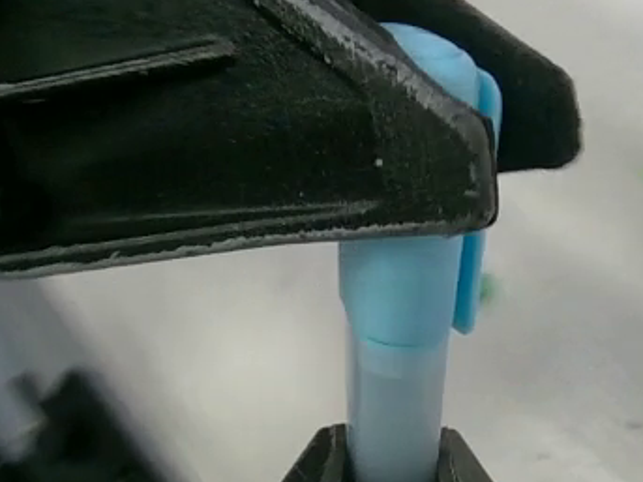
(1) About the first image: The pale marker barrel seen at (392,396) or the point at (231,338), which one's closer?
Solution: The nearer one is the pale marker barrel seen at (392,396).
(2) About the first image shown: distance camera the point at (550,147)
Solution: About 4.4 inches from the camera.
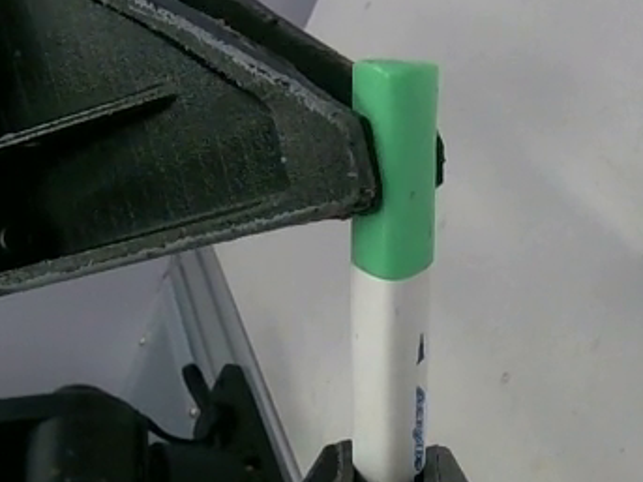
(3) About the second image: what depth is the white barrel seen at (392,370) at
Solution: Around 4.4 inches.
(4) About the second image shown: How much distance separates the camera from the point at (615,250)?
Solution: I'd estimate 10.5 inches.
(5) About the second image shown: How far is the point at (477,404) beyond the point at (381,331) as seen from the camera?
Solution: Looks like 7.9 inches.
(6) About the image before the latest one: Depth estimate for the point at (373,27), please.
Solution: The camera is 3.6 inches from the point at (373,27).
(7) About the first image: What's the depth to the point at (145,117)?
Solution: 4.0 inches.
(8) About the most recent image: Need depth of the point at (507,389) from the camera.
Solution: About 11.7 inches from the camera.
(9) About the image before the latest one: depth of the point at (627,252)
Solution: Roughly 9.9 inches.
